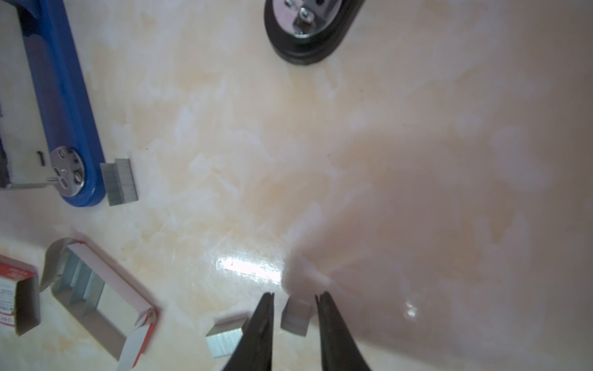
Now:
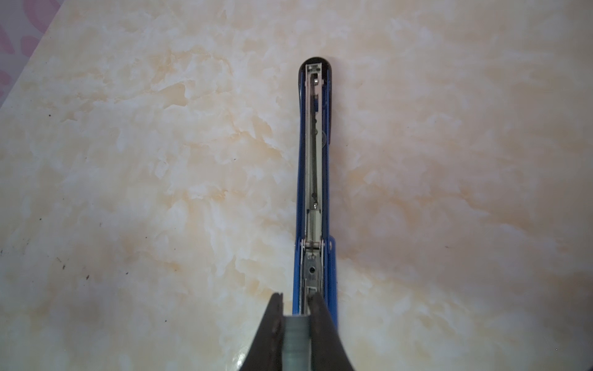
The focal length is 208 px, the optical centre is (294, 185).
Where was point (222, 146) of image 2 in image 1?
out of view
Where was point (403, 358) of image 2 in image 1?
[134, 40]
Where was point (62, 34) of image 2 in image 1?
out of view
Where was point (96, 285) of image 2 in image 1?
out of view
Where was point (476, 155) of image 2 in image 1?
out of view
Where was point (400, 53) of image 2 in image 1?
out of view
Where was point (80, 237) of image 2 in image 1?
out of view
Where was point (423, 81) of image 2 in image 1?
out of view
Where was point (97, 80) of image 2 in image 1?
out of view
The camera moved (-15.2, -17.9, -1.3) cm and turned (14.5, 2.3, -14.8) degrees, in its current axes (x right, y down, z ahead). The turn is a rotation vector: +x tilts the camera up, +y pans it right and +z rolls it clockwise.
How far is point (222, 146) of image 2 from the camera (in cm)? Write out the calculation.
In image 1: out of view, so can't triangulate
Depth by eye ≈ 20.6 cm
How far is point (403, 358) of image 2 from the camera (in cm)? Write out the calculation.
In image 1: (134, 40)
Lens distortion: small, but non-square pixels can throw off triangulation
Depth by eye ≈ 14.4 cm
